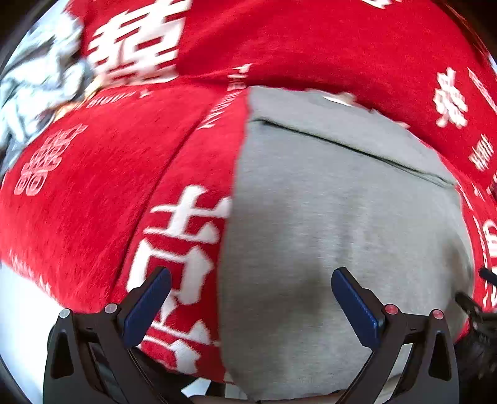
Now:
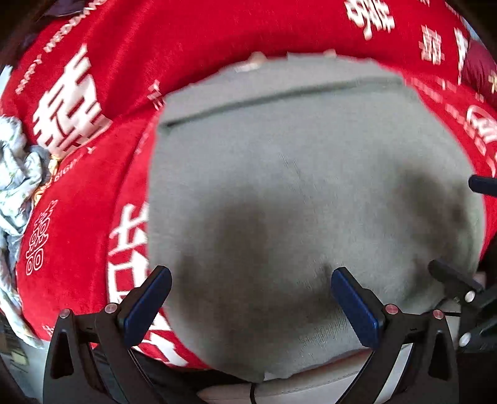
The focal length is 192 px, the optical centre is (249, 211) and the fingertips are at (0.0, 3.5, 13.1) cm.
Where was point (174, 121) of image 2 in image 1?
[275, 122]
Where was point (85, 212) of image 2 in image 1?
[123, 162]
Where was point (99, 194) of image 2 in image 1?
[146, 149]
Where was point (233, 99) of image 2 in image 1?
[333, 133]
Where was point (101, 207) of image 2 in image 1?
[146, 167]
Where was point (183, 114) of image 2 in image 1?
[284, 123]
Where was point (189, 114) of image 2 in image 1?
[289, 124]
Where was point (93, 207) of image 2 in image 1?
[135, 161]
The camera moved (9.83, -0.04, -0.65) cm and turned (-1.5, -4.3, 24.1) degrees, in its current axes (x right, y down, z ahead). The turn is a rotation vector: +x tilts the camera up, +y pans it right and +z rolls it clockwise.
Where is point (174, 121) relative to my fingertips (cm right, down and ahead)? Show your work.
In image 1: (275, 122)
Lens distortion: too large to triangulate
Estimated depth ≈ 22.9 cm
Right of the camera ≈ -10.3 cm
Down from the camera ≈ -12.4 cm
From the fingertips = (right, down, depth) − fingertips = (-10.3, -12.4, 22.9) − (0.0, 3.5, 13.1) = (-10.3, -15.9, 9.8) cm
Would the fingertips close on that exact spot? no
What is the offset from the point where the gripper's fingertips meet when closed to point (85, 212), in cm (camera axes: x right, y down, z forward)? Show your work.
In image 1: (123, 162)
Lens distortion: too large to triangulate
Estimated depth ≈ 18.6 cm
Right of the camera ≈ -21.7 cm
Down from the camera ≈ 0.1 cm
From the fingertips = (right, down, depth) − fingertips = (-21.7, 0.1, 18.6) − (0.0, 3.5, 13.1) = (-21.7, -3.4, 5.5) cm
Would the fingertips close on that exact spot? no
